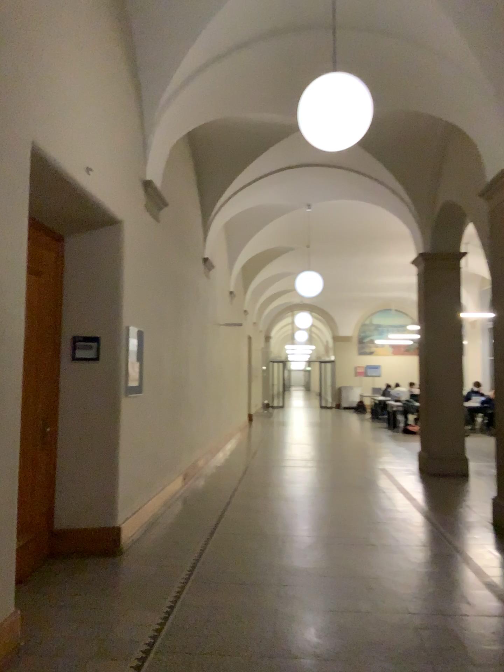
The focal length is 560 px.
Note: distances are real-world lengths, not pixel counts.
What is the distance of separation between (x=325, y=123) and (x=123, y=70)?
2.27m

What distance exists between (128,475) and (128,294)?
5.08 ft

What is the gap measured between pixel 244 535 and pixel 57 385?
198cm

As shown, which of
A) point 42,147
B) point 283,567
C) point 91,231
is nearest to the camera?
point 42,147

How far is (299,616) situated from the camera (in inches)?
128

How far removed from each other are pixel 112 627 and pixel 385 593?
1.69m

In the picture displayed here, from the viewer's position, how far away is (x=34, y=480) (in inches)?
161

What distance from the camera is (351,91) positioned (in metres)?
3.64

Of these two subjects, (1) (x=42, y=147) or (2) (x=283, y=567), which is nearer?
(1) (x=42, y=147)

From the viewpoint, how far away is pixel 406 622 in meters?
3.19

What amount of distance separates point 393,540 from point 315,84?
11.5 ft

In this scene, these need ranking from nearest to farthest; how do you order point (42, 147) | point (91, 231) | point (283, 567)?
point (42, 147) → point (283, 567) → point (91, 231)

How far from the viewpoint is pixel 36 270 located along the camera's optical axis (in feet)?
13.8

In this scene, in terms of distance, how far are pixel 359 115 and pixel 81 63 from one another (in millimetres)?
1939

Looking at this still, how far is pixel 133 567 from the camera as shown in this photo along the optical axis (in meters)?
4.04

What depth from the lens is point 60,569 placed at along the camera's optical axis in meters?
4.02

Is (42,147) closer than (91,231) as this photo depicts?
Yes

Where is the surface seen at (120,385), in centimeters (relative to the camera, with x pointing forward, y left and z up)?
(465, 107, -47)

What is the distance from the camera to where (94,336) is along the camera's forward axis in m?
4.59

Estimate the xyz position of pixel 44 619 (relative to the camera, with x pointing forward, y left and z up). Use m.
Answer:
(3.22, 1.18, -1.66)

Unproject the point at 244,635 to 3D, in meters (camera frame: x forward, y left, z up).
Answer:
(3.03, 0.04, -1.65)

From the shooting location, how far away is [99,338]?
4.60 m
